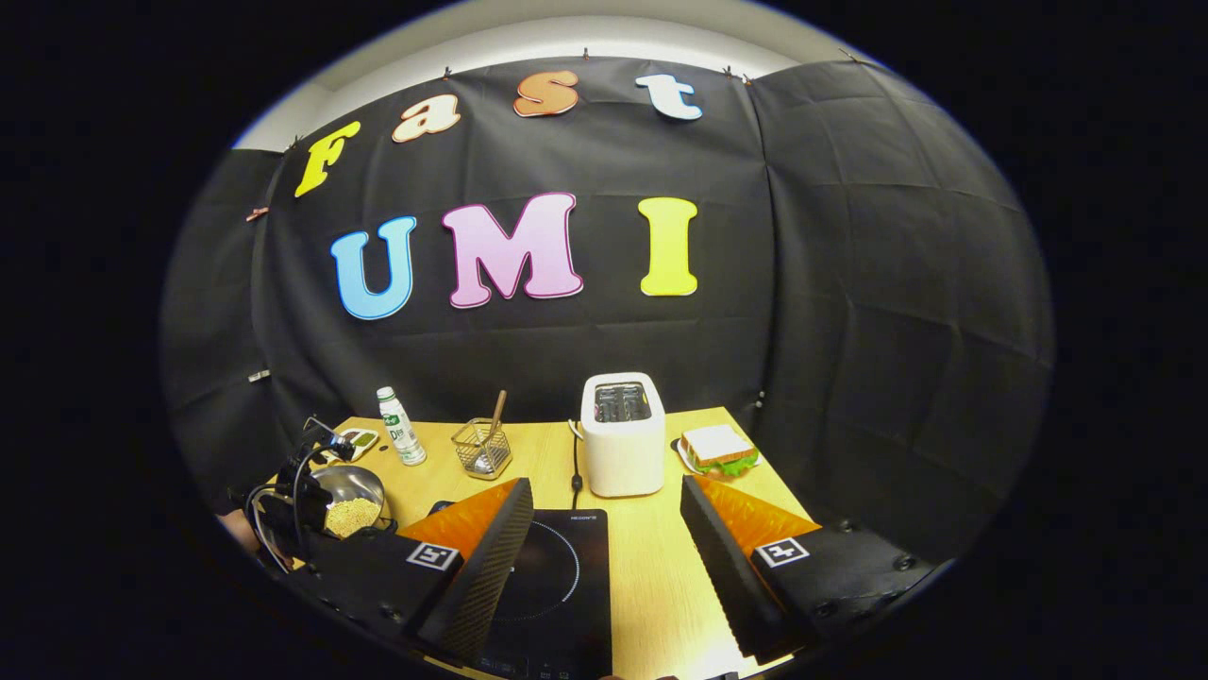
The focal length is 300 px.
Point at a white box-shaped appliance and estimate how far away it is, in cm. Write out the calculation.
Location: (623, 416)
Edge pixels: (584, 438), (665, 430)
Span in pixels = sqrt((665 - 584)**2 + (438 - 430)**2) = 81 px
Real span ~ 11.3 cm
Depth = focal length * real span / span in pixels = 300 * 11.3 / 81 = 41.9 cm
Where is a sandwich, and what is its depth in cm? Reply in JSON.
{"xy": [723, 454], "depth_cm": 45.0}
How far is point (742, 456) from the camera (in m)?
0.445
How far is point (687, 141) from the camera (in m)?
0.702
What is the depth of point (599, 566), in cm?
26.6
